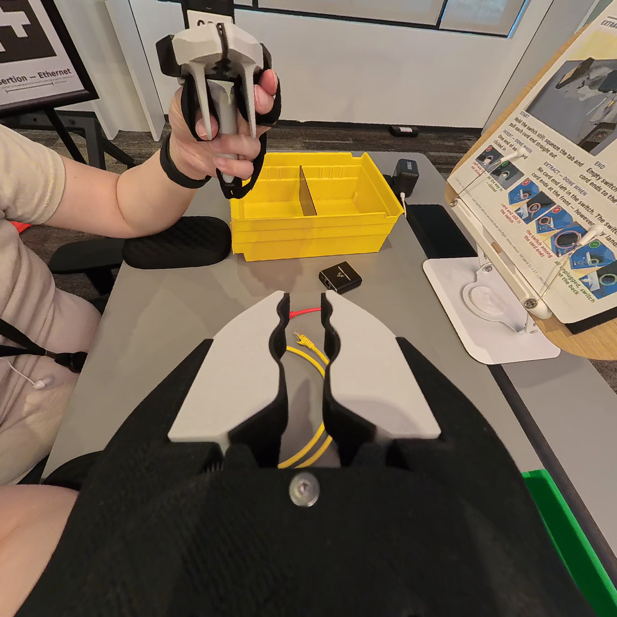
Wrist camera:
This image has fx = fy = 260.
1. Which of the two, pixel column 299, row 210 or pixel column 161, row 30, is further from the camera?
pixel column 161, row 30
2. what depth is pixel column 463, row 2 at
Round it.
2.1 m
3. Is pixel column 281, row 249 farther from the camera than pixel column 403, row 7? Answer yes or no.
no
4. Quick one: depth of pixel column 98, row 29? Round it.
1.8 m
